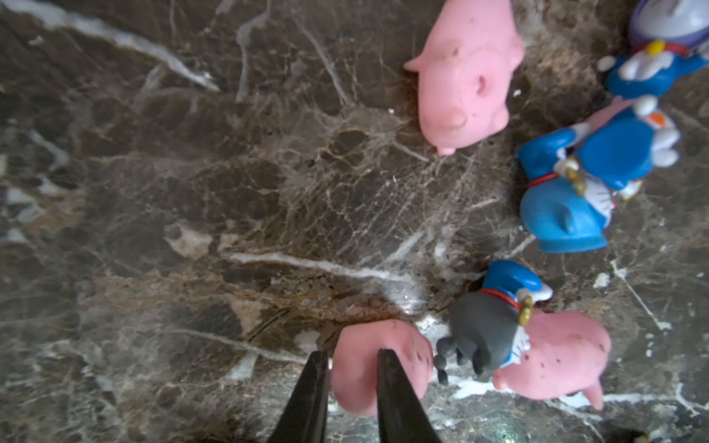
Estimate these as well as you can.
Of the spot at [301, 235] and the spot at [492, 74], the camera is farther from the spot at [301, 235].
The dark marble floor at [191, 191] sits 10 centimetres from the camera.
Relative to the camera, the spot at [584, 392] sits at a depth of 10 centimetres.
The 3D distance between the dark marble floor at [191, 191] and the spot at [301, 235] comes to 4 centimetres.
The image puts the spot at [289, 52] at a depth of 9 centimetres.
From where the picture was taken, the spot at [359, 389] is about 9 centimetres away.
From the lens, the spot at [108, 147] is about 9 centimetres away.
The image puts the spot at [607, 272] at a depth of 13 centimetres.
